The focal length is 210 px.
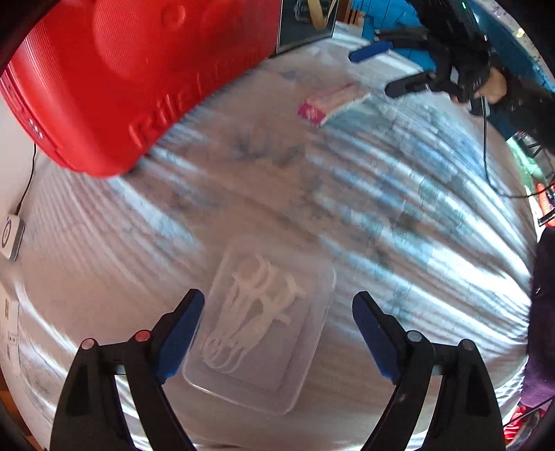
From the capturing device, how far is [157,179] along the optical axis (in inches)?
5.94

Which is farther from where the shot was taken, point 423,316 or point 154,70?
point 423,316

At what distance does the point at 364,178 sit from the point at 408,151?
8.1 centimetres

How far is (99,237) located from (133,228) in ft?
0.12

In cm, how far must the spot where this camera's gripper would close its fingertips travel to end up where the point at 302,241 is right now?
3.6

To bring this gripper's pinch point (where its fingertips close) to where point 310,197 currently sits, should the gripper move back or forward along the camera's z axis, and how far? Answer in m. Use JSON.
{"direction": "forward", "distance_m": 0.021}

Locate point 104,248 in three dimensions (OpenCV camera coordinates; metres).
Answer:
(-0.135, 0.012, 0.127)

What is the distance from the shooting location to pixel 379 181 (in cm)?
16.3

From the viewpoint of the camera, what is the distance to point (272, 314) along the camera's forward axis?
0.12 metres

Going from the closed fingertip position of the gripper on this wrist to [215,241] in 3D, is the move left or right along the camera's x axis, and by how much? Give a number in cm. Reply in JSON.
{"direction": "left", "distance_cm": 3.9}

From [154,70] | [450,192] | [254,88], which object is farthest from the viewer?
[254,88]

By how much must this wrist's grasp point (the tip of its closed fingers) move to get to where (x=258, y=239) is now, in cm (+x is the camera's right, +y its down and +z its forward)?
(-1.1, -3.1, 0.8)

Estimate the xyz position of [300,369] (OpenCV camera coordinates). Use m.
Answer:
(0.015, 0.082, 0.110)

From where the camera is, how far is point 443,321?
0.398ft

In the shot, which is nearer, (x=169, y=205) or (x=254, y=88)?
(x=169, y=205)

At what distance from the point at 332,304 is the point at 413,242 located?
0.280 ft

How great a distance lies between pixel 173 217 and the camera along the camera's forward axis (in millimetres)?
140

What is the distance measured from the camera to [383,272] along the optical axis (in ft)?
0.44

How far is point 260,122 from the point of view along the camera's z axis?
0.18 meters

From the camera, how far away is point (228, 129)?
174 mm

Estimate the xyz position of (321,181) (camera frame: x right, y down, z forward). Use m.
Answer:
(0.035, -0.040, 0.158)

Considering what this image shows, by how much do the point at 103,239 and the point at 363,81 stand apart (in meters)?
0.37

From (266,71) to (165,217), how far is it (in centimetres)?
22.7

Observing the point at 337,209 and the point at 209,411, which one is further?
the point at 337,209

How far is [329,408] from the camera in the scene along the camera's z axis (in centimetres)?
9.8

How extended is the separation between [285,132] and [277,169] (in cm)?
4.6

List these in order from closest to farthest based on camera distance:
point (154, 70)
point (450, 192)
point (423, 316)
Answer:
point (154, 70)
point (423, 316)
point (450, 192)
